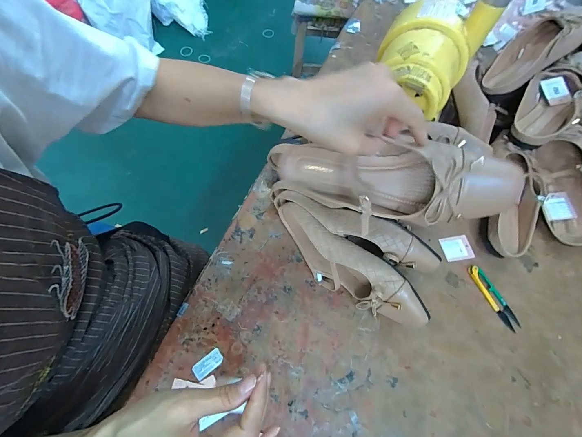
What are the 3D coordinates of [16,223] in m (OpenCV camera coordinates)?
(-0.212, 0.004, 0.214)

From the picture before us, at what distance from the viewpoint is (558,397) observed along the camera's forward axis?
37.8 centimetres

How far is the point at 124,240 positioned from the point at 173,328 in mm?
166

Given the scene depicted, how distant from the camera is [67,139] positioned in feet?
3.890

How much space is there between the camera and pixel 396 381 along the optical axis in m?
0.379

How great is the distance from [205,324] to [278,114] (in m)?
0.302

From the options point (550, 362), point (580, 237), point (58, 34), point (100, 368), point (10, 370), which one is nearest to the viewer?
point (10, 370)

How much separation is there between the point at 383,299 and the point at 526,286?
10.50 inches

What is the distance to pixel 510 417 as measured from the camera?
36.6cm

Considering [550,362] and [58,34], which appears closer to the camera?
[58,34]

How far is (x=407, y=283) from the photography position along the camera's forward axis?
1.153 feet

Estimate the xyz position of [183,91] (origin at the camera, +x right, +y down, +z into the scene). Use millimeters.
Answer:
(-113, -133, 291)

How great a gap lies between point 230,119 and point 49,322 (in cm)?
24.1

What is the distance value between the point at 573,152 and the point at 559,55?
6.65 inches

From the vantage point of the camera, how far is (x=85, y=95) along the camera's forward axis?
0.805 feet

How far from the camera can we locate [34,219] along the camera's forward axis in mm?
230

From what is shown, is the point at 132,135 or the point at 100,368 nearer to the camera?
the point at 100,368

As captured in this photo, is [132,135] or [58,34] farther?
[132,135]

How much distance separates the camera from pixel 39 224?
0.235 meters

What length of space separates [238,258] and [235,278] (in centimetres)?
3.1

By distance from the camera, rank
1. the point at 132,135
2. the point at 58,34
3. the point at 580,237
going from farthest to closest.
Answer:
1. the point at 132,135
2. the point at 580,237
3. the point at 58,34

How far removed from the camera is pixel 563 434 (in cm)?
36.2

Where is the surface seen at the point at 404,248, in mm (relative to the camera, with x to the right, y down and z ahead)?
(151, 40, 370)
